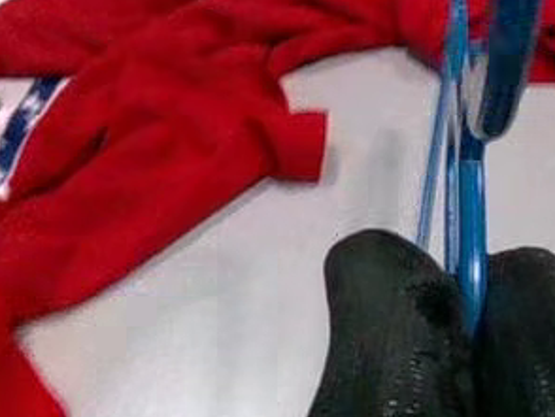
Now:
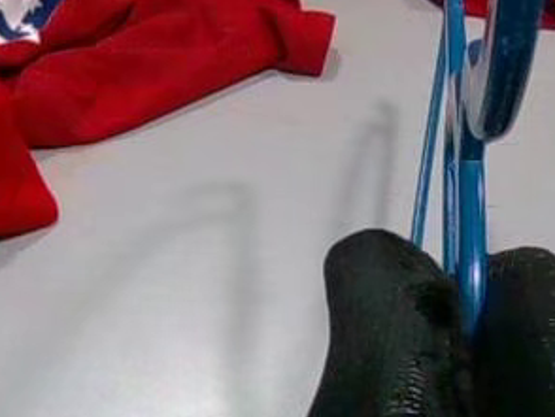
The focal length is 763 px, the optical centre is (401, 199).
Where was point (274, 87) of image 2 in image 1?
[272, 200]
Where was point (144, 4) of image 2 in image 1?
[118, 127]
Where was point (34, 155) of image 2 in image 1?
[20, 339]
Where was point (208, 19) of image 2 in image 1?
[191, 133]
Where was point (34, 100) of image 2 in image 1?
[6, 276]
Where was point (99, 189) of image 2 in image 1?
[92, 376]
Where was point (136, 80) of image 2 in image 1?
[120, 222]
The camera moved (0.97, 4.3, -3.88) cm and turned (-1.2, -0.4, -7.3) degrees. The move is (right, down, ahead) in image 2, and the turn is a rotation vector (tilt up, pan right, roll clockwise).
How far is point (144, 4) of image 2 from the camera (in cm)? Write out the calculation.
In image 1: (118, 127)
Lens distortion: small
Without the rotation = (118, 127) rotated by (1.2, 0.4, 7.3) degrees = (136, 76)
Disparity in y = 76 - 4 = 72 px
Pixels from centre = 76 - 199 = -123 px
Depth = (focal length × move down - pixels from centre × move ahead) / disparity = (763 × 4.3 - (-123) × (-3.88)) / 72 = (3280.9 - 477.24) / 72 = 2803.66 / 72 = 38.9 cm
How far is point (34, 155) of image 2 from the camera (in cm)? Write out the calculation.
In image 1: (20, 339)
Lens distortion: small
Without the rotation = (20, 339) rotated by (1.2, 0.4, 7.3) degrees = (14, 273)
Disparity in y = 273 - 155 = 118 px
Pixels from centre = 273 - 199 = 74 px
Depth = (focal length × move down - pixels from centre × move ahead) / disparity = (763 × 4.3 - 74 × (-3.88)) / 118 = (3280.9 - (-287.12)) / 118 = 3568.02 / 118 = 30.2 cm
